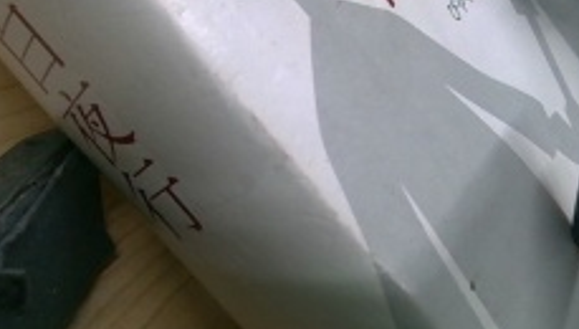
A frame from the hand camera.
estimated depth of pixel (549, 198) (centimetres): 9.6
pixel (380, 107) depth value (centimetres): 7.6
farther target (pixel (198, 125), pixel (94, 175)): pixel (94, 175)
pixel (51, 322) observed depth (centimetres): 7.5
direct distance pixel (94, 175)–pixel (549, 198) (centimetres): 7.6
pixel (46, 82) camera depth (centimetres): 6.8
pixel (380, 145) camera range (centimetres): 7.4
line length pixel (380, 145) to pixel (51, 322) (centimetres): 5.0
